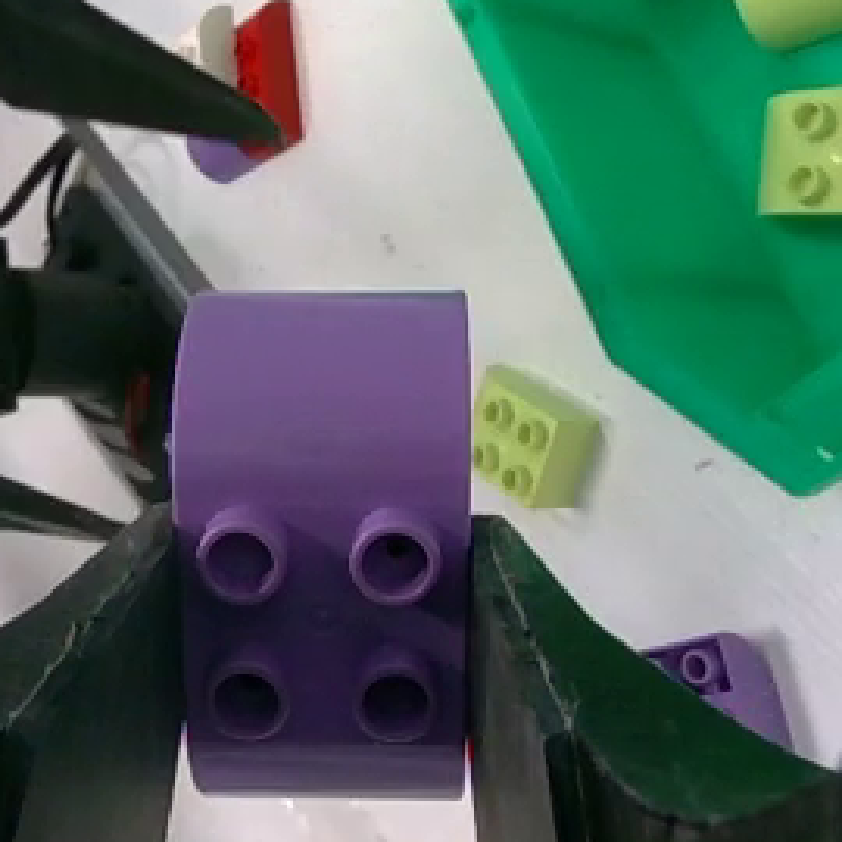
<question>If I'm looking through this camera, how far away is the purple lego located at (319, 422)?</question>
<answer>133 mm</answer>
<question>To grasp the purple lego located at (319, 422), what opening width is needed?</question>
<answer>31 mm</answer>
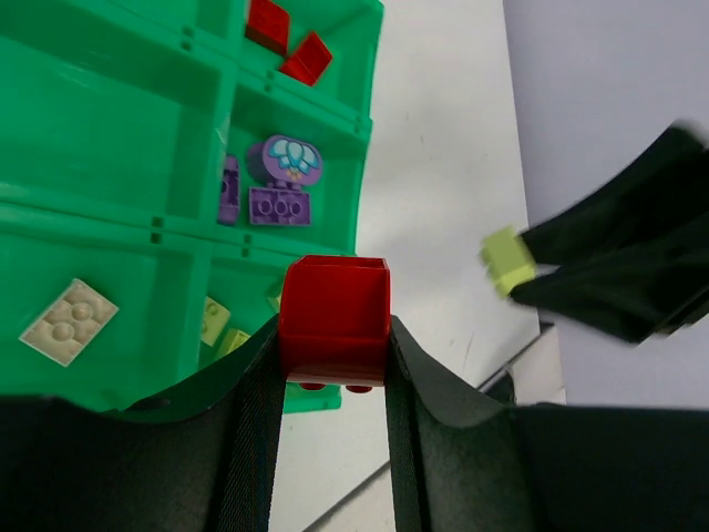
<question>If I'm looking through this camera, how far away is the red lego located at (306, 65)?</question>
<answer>399 mm</answer>
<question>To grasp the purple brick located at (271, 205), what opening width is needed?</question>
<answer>32 mm</answer>
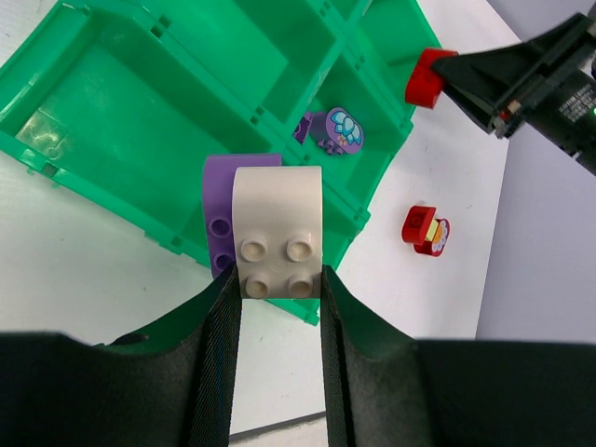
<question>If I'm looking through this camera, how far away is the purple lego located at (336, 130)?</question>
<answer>405 mm</answer>
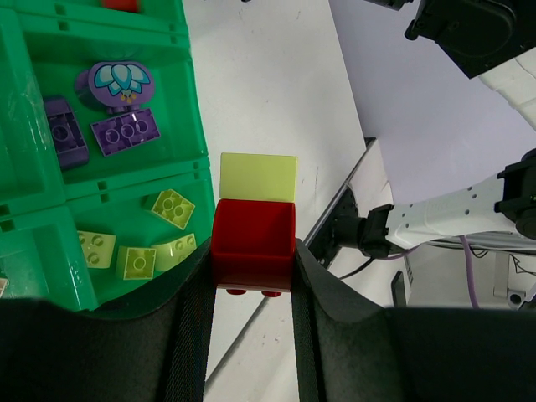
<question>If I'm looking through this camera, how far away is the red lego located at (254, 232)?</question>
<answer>125 mm</answer>
